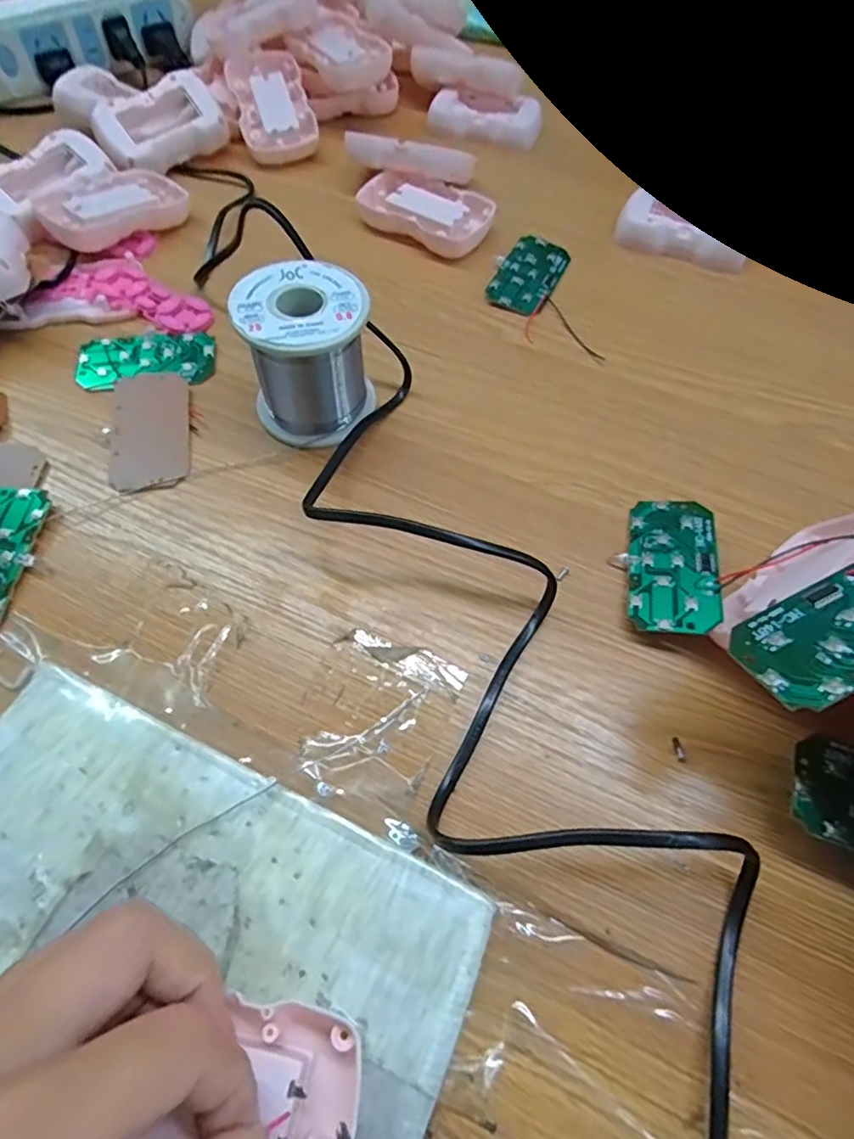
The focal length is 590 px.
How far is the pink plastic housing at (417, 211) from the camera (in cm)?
39.9
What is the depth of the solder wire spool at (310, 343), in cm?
29.4
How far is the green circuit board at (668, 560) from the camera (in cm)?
26.6
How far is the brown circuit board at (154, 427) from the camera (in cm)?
30.5
